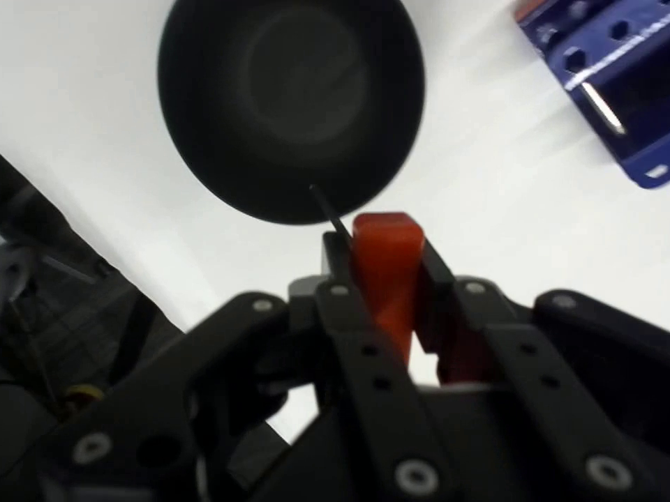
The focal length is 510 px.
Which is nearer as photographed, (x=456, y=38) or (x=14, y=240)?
(x=456, y=38)

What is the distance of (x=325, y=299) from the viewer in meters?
0.12

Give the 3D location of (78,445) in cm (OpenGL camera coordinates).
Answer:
(-4.0, -3.0, -7.6)

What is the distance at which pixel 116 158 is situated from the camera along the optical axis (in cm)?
47.0

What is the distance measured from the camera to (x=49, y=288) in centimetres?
155.5

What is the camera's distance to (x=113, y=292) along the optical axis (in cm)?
152.9

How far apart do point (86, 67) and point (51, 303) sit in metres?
1.38

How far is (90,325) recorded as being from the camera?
1601mm

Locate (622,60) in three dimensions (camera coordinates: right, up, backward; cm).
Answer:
(17.9, 11.9, -33.6)

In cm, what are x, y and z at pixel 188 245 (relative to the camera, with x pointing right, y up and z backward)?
(-14.6, 0.5, -49.7)

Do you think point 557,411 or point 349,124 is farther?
point 349,124

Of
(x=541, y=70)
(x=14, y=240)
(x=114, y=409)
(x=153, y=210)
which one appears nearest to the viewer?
(x=114, y=409)

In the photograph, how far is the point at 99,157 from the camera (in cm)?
47.4

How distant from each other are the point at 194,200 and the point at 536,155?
0.29 meters

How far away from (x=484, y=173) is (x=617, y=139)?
90 mm

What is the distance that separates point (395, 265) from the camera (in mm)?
151

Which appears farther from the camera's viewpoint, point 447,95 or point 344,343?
point 447,95

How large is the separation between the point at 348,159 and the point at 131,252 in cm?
26.1

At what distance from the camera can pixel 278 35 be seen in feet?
1.26

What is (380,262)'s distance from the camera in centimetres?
15.0

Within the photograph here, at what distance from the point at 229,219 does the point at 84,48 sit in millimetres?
193

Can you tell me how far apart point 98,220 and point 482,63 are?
1.258 feet

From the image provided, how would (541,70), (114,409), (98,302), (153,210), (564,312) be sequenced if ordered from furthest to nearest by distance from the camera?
(98,302) > (153,210) > (541,70) > (564,312) > (114,409)
